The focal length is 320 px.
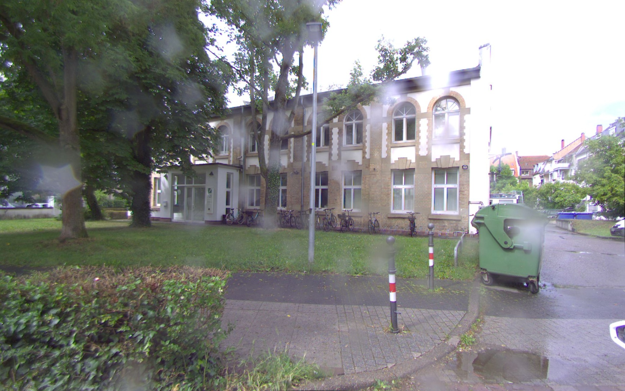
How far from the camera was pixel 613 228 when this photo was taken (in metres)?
16.6

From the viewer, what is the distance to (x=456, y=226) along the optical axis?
15659 mm

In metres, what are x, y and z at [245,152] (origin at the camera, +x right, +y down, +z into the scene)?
(-4.74, -2.94, 21.92)

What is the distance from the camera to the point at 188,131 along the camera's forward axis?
580 inches

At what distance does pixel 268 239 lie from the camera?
974cm

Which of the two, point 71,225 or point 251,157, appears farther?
point 251,157

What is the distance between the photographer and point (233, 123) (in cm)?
2232

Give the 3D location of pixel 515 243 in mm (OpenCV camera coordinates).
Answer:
(3381, 738, 5409)

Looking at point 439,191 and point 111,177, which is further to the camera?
point 439,191

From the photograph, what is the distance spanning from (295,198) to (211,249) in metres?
12.3

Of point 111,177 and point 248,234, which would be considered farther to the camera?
point 111,177

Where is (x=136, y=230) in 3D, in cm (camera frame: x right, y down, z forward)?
(-636, 111, 1142)

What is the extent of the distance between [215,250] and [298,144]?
13245 millimetres

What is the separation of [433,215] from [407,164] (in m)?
2.86

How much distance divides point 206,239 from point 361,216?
10320mm

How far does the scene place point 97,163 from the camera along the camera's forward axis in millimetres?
12618

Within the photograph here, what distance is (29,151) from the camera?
10722 millimetres

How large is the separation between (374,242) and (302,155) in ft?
36.7

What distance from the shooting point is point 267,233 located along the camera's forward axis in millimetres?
11507

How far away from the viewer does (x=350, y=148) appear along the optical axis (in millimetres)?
18390

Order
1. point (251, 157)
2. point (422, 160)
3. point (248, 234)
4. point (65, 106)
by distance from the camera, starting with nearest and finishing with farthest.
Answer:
point (65, 106) → point (248, 234) → point (422, 160) → point (251, 157)

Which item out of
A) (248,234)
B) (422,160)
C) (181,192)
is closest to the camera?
(248,234)

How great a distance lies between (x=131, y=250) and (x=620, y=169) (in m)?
30.0
